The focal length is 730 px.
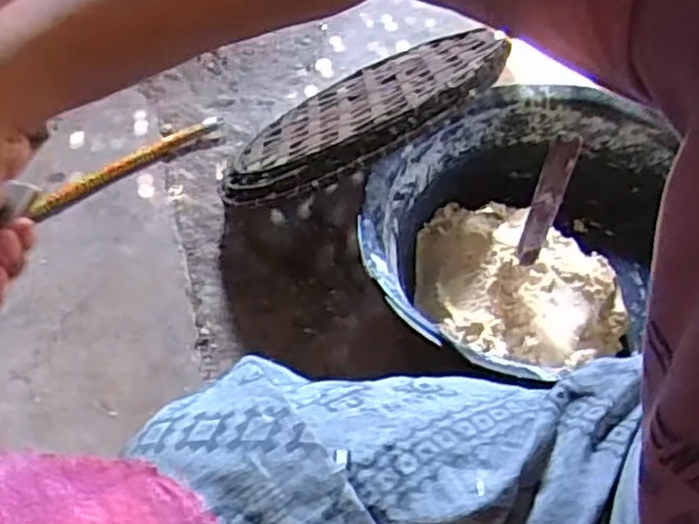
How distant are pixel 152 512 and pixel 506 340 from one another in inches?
18.41

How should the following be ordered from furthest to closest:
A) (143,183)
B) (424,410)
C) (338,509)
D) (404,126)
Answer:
(143,183), (404,126), (424,410), (338,509)

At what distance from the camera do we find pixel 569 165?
0.712m

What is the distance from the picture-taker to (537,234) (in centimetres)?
74.7

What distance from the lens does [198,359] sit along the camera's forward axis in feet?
3.003

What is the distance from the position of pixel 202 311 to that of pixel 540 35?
73.9 cm

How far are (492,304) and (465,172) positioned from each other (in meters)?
0.227

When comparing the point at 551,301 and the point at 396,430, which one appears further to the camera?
the point at 551,301

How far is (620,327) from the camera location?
0.826m

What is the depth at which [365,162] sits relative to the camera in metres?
0.794

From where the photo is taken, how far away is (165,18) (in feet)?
1.016

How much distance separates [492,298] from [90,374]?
1.642 ft

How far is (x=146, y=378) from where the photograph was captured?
888 millimetres

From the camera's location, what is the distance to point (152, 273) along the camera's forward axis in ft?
3.303

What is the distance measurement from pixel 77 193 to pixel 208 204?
0.192 metres

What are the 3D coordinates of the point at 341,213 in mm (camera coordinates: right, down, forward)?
(-12, -69, 1031)

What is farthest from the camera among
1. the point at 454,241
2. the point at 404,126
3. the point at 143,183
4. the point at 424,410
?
the point at 143,183

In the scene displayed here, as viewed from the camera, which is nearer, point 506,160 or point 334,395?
point 334,395

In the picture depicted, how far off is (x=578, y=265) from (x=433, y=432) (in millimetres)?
403

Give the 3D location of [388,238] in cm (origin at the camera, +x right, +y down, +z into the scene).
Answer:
(4.6, -2.7, 85.0)

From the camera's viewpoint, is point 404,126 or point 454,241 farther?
point 454,241

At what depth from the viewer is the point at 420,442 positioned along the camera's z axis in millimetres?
490

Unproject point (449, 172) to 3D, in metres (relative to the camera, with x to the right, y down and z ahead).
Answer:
(0.128, -0.115, 0.942)
